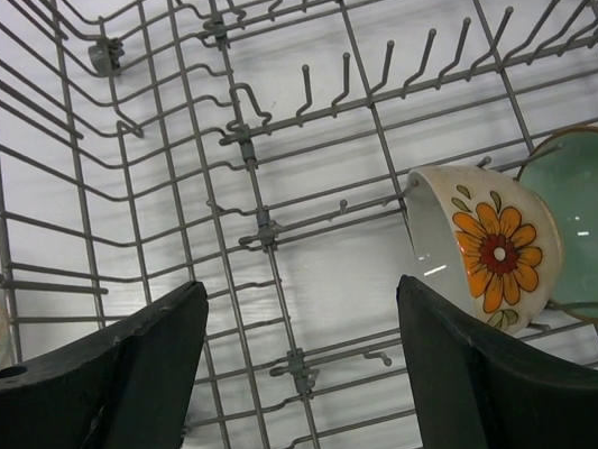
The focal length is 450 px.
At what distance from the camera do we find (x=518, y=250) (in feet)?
0.722

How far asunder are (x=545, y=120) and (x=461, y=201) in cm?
18.9

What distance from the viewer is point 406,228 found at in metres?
0.355

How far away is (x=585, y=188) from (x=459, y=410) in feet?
0.843

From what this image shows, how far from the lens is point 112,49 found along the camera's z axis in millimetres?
407

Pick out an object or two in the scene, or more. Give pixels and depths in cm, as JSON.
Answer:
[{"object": "orange-flowered cream bowl", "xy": [484, 248], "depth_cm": 21.7}]

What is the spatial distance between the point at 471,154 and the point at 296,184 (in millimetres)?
146

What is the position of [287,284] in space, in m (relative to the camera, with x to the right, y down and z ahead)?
(-0.009, 0.049, 0.363)

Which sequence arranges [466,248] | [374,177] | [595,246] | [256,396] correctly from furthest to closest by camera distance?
[374,177], [256,396], [595,246], [466,248]

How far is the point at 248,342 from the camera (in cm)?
35.7

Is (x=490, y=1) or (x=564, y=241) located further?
(x=490, y=1)

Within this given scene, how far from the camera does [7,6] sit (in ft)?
1.531

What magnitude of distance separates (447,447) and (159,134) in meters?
0.382

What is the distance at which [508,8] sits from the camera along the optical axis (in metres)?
0.374

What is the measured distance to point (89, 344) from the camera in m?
0.093

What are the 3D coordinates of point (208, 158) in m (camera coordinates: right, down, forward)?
(-0.080, -0.058, 0.395)

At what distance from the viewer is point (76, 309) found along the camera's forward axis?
389mm

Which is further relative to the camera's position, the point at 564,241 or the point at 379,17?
the point at 379,17
